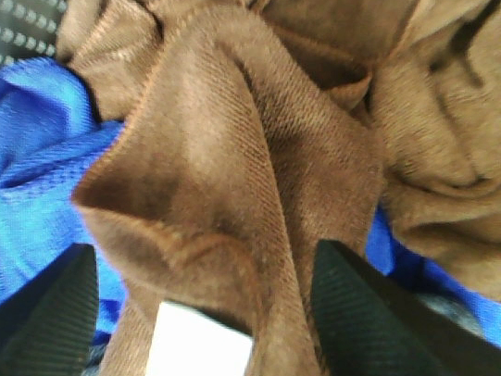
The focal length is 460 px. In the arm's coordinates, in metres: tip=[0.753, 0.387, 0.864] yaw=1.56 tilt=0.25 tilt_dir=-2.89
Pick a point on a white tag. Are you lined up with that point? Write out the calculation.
White tag: at (196, 356)
Where the gripper would land: (202, 272)
Offset right in the image ≈ -0.001 m
Offset up in the image ≈ -0.028 m
Image right, in the arm's axes = (cos(yaw), sin(yaw)) = (cos(1.56), sin(1.56)) = (0.011, 1.000)
Image up, in the arm's axes = (-sin(yaw), cos(yaw)) = (-1.000, 0.011)
Move = offset right · image right + offset up · image up = -0.001 · (0.011, 1.000) + (-0.028) · (-1.000, 0.011) = (0.028, -0.001) m
Goal = tip + move = (0.753, 0.387) + (0.028, -0.001) = (0.781, 0.386) m
Length of the move = √(0.028² + (-0.001)²) = 0.028 m
Lined up (within 0.02 m)? 0.028 ≥ 0.02, so no
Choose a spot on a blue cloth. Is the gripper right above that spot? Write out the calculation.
Blue cloth: at (20, 204)
Where the gripper would land: (202, 272)
Offset right in the image ≈ -0.066 m
Offset up in the image ≈ 0.007 m
Image right, in the arm's axes = (cos(yaw), sin(yaw)) = (cos(1.56), sin(1.56)) = (0.011, 1.000)
Image up, in the arm's axes = (-sin(yaw), cos(yaw)) = (-1.000, 0.011)
Move = offset right · image right + offset up · image up = -0.066 · (0.011, 1.000) + 0.007 · (-1.000, 0.011) = (-0.008, -0.066) m
Goal = tip + move = (0.753, 0.387) + (-0.008, -0.066) = (0.745, 0.321) m
Length of the move = √((-0.008)² + (-0.066)²) = 0.066 m
Lined up (within 0.02 m)? 0.066 ≥ 0.02, so no
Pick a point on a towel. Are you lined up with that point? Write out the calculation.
Towel: at (260, 138)
Where the gripper would land: (202, 272)
Offset right in the image ≈ 0.017 m
Offset up in the image ≈ 0.034 m
Image right, in the arm's axes = (cos(yaw), sin(yaw)) = (cos(1.56), sin(1.56)) = (0.011, 1.000)
Image up, in the arm's axes = (-sin(yaw), cos(yaw)) = (-1.000, 0.011)
Move = offset right · image right + offset up · image up = 0.017 · (0.011, 1.000) + 0.034 · (-1.000, 0.011) = (-0.034, 0.017) m
Goal = tip + move = (0.753, 0.387) + (-0.034, 0.017) = (0.719, 0.404) m
Length of the move = √((-0.034)² + 0.017²) = 0.038 m
Lined up (within 0.02 m)? 0.038 ≥ 0.02, so no
